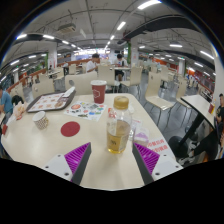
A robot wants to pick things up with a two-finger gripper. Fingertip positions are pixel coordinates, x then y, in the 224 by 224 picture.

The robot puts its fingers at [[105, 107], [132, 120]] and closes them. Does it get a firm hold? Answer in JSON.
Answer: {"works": true}

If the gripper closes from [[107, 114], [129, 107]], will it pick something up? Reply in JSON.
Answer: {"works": true}

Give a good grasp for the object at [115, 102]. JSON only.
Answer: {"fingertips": [[102, 113], [137, 113]]}

